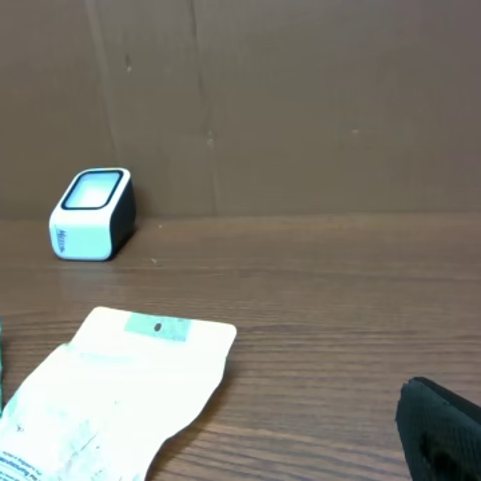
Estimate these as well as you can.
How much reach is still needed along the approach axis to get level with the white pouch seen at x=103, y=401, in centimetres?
16.5 centimetres

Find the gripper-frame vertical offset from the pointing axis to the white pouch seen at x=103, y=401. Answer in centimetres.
down 16.7 centimetres

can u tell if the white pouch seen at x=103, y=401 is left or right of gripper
left

